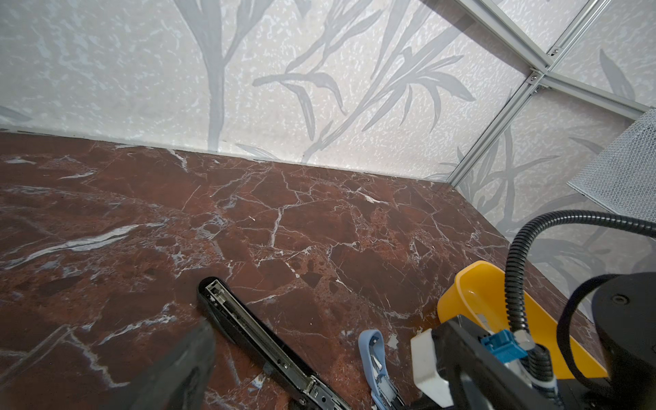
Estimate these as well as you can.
Question: Quick one: fingertip distance to the black stapler at column 255, row 330? Reply in plain English.
Answer: The black stapler at column 255, row 330 sits 6.4in from the gripper's fingertips.

Question: I want to touch the small blue stapler at column 373, row 351. How should I move, in my own frame? Reply in plain English.
Answer: I can touch the small blue stapler at column 373, row 351 with my fingertips by moving 2.2in to the right, 7.0in down and 4.2in forward.

